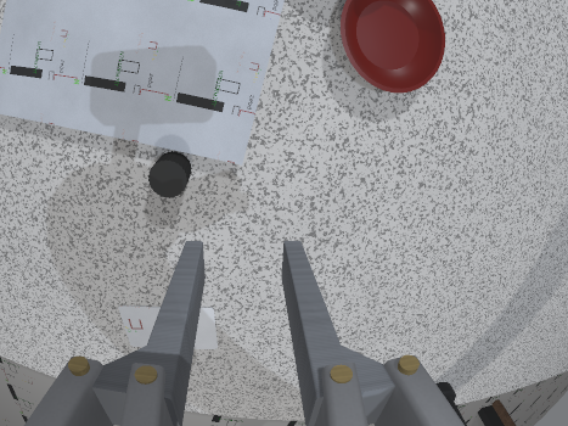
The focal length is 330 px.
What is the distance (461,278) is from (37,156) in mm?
397

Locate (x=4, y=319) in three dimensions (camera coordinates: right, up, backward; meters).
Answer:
(-0.297, -0.127, -0.250)

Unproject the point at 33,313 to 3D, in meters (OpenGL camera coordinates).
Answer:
(-0.246, -0.109, -0.250)

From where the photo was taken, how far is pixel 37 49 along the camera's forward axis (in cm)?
15.3

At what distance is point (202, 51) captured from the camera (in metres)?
0.176

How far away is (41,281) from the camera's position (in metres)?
0.236

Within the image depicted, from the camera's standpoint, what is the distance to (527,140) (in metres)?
0.248

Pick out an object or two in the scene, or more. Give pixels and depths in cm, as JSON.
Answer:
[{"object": "book", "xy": [140, 40], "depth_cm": 16.6}, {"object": "bowl", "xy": [393, 33], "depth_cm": 19.2}, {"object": "card", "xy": [145, 319], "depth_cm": 26.4}, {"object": "cap", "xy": [170, 174], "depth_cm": 19.1}]

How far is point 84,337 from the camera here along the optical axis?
26.8cm

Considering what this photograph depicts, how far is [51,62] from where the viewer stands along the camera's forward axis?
0.523ft

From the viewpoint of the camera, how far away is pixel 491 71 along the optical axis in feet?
0.708

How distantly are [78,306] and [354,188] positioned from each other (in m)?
0.262

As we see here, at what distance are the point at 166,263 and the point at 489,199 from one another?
0.290 metres

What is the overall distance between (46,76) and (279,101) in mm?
161

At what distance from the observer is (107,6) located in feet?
0.500
